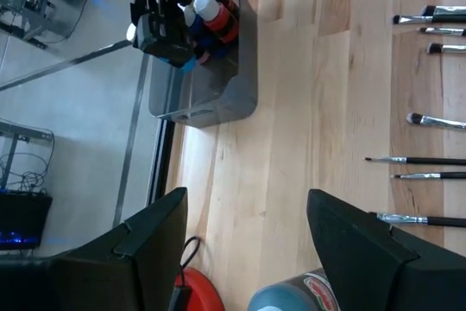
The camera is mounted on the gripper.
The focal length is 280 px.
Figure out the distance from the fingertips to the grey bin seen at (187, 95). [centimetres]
roughly 39.1 cm
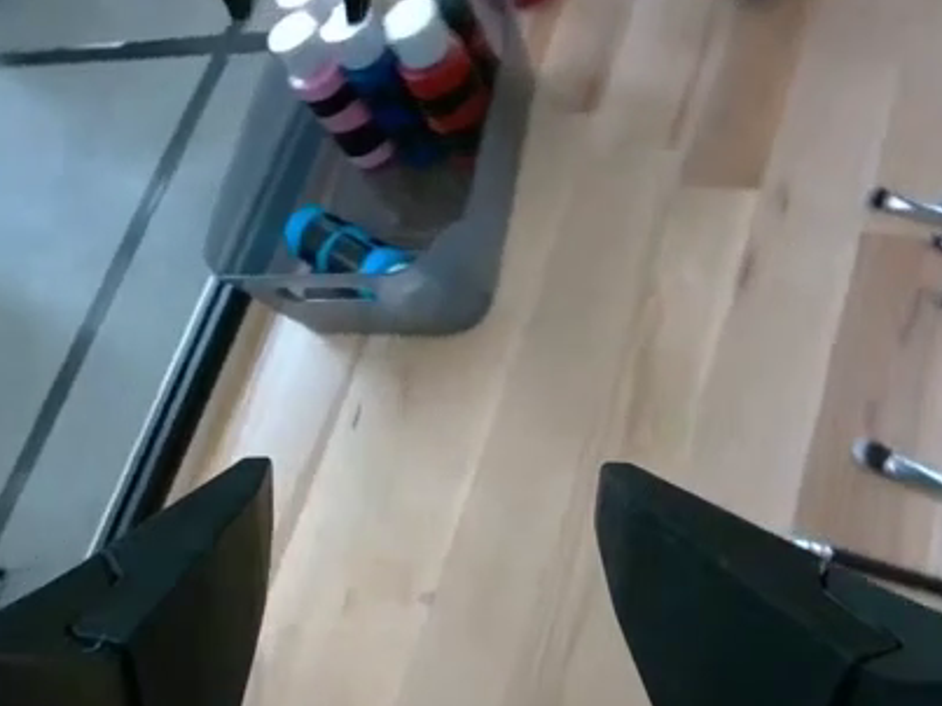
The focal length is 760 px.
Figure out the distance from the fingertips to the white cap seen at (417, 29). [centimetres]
roughly 30.8 cm
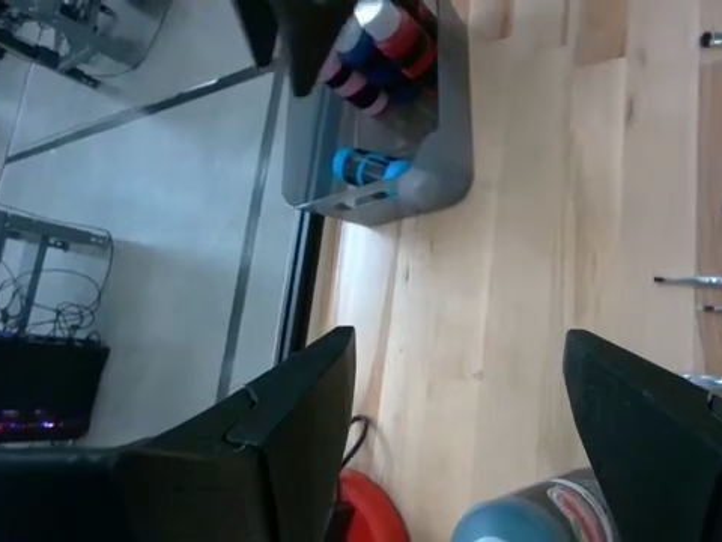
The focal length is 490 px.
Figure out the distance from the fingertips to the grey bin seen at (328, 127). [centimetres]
roughly 38.8 cm
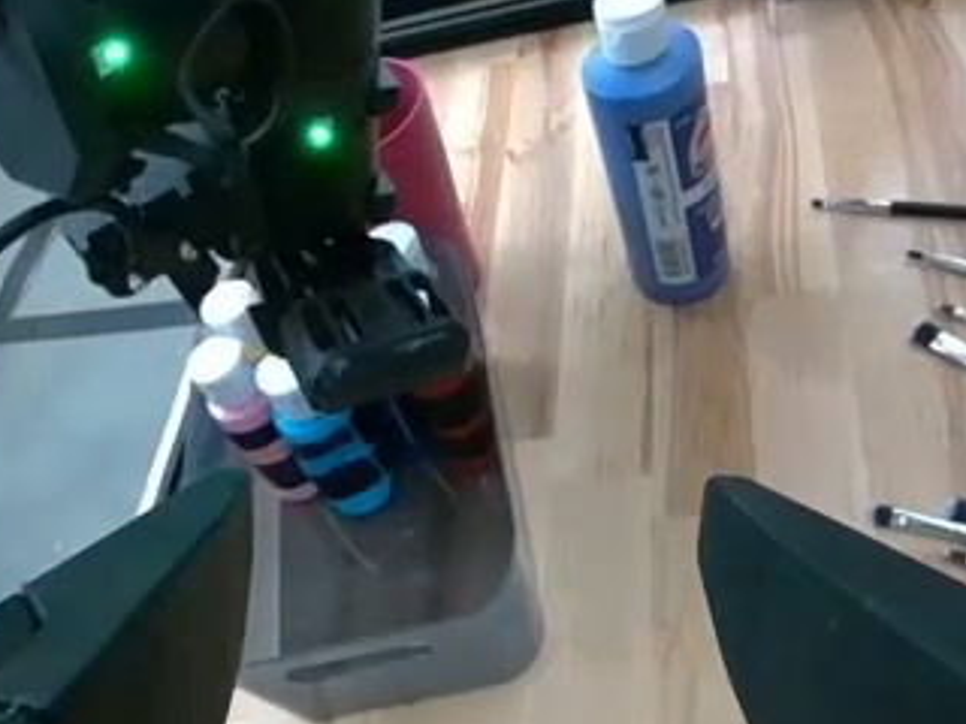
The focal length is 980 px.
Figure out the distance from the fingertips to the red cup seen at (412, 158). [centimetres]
roughly 36.6 cm
